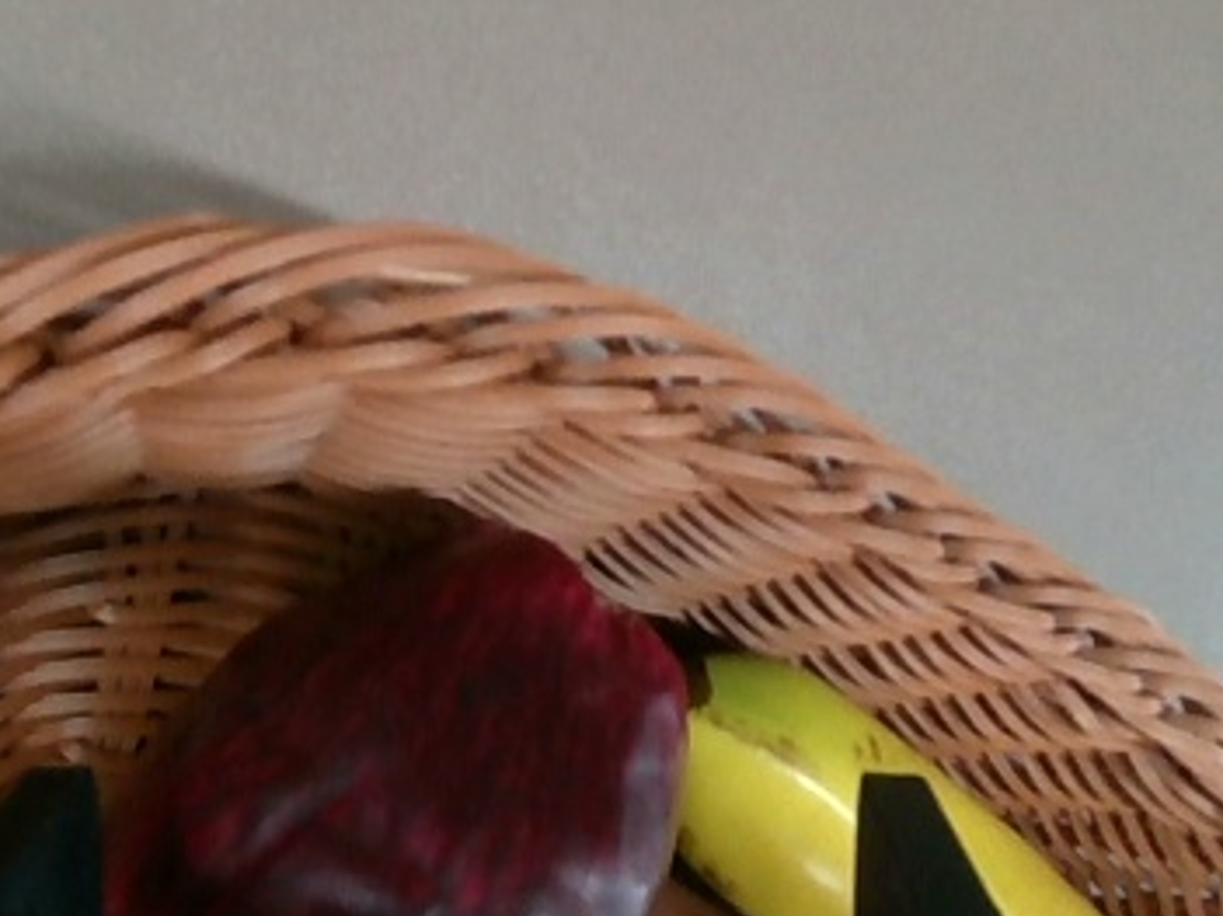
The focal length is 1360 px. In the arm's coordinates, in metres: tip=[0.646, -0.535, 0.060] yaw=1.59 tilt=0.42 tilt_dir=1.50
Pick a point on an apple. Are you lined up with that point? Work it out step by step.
Apple: at (395, 875)
Spot straight below the gripper: (476, 856)
Gap right in the image ≈ -0.011 m
Gap up in the image ≈ 0.002 m
Image right, in the arm's axes = (cos(yaw), sin(yaw)) = (cos(1.59), sin(1.59)) = (-0.019, 1.000)
Image up, in the arm's axes = (-sin(yaw), cos(yaw)) = (-1.000, -0.019)
Move = gap right × image right + gap up × image up = -0.011 × (-0.019, 1.000) + 0.002 × (-1.000, -0.019) = (-0.002, -0.011) m
Target = tip + move = (0.646, -0.535) + (-0.002, -0.011) = (0.644, -0.546) m
Length of the move = √((-0.002)² + (-0.011)²) = 0.011 m
Lined up (within 0.02 m)? 0.011 < 0.02, so yes
